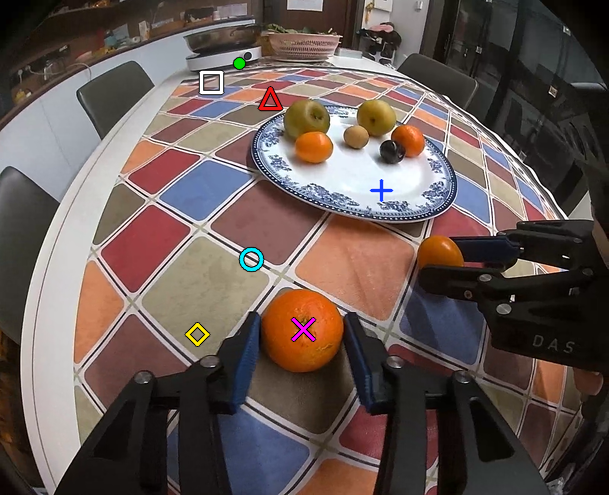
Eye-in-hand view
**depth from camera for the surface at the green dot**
48.7 centimeters

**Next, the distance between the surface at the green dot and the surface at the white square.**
17.7 centimeters

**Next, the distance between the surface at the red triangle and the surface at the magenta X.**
37.8 centimeters

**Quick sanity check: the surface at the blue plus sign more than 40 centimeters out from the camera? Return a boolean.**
false

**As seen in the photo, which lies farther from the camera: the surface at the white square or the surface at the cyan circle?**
the surface at the white square

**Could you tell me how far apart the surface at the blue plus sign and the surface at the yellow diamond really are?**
18.2 centimeters

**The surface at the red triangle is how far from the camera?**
32.4 centimeters

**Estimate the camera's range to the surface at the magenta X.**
9.7 centimeters

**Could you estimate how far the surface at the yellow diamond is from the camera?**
12.5 centimeters

